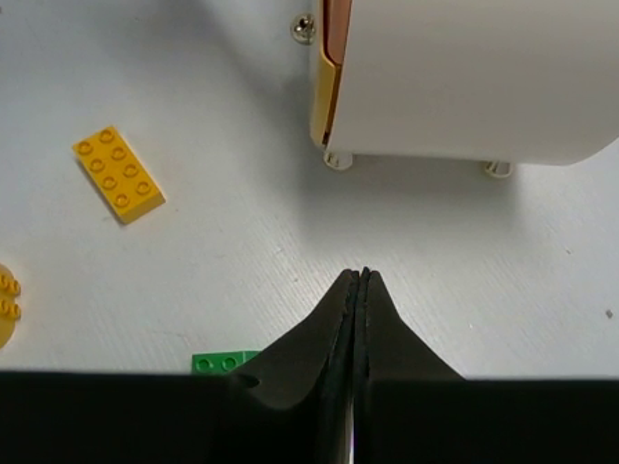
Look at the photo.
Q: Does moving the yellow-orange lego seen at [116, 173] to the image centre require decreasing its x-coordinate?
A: no
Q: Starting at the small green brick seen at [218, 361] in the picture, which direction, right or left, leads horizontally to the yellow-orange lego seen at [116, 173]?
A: left
